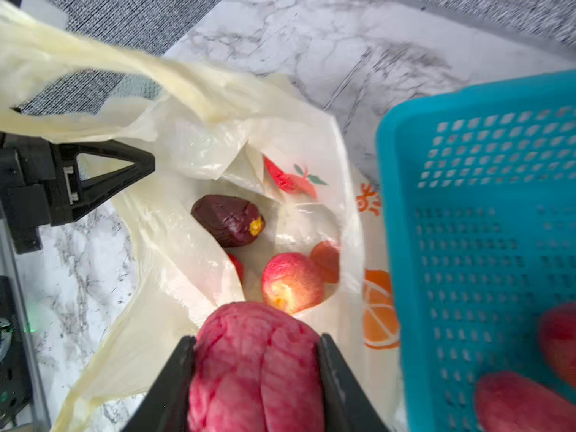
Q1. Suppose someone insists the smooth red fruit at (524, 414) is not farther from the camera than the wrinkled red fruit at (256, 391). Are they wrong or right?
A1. wrong

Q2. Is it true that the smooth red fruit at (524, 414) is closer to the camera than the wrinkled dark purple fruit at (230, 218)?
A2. yes

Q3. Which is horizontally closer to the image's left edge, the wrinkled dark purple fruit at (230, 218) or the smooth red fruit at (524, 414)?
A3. the wrinkled dark purple fruit

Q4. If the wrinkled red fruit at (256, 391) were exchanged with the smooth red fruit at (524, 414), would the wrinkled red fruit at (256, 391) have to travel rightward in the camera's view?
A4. yes

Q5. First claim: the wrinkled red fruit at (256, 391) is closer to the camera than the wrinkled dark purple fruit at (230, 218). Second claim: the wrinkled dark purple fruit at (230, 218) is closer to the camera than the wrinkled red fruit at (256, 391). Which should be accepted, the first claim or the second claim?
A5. the first claim

